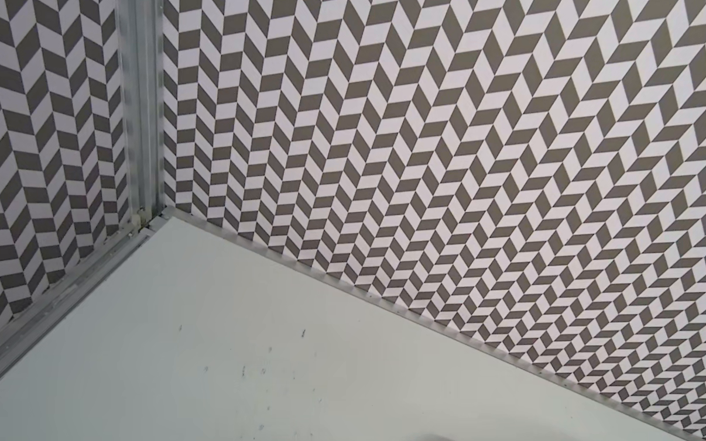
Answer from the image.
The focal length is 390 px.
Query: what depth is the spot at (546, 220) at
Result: 50.2 centimetres
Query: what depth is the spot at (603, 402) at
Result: 62.1 centimetres
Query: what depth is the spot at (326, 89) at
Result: 49.7 centimetres
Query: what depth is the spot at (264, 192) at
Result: 59.5 centimetres
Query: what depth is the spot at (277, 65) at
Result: 49.8 centimetres
